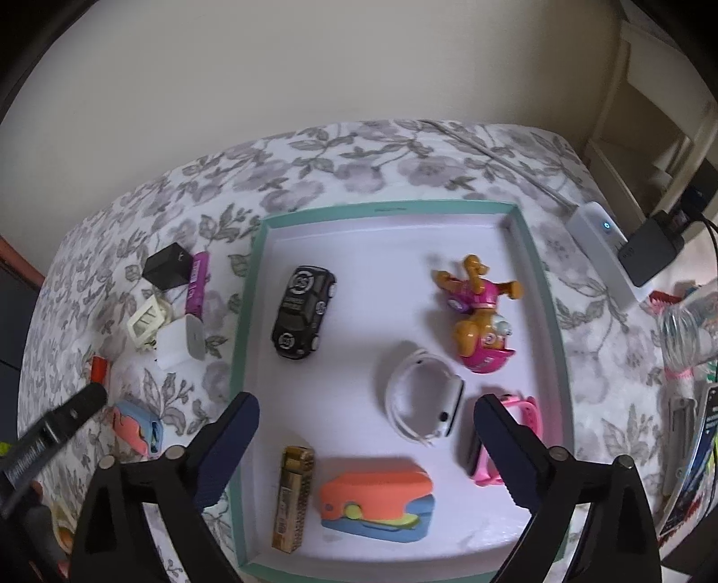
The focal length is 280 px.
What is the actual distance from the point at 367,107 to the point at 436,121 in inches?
4.07

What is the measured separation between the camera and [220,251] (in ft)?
0.856

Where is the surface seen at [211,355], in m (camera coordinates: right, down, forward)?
(-0.136, 0.035, 0.217)

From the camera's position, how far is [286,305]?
191mm

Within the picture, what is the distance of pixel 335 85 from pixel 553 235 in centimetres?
34.4

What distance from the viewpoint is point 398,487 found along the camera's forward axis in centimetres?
14.3

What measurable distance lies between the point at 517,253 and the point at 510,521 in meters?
0.220

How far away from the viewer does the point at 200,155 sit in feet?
1.205

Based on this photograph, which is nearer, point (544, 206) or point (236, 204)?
point (544, 206)

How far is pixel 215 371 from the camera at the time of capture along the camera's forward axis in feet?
0.693

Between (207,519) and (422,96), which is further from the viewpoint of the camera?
(422,96)

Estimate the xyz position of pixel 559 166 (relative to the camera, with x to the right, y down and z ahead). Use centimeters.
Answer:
(26.6, -20.4, 26.5)

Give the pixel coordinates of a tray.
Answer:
(545,287)

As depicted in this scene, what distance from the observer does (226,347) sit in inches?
8.59

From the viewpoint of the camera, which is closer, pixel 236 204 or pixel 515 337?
pixel 515 337

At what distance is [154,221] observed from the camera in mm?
314

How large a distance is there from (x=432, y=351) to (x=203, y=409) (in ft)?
0.642

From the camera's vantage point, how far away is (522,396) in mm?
173
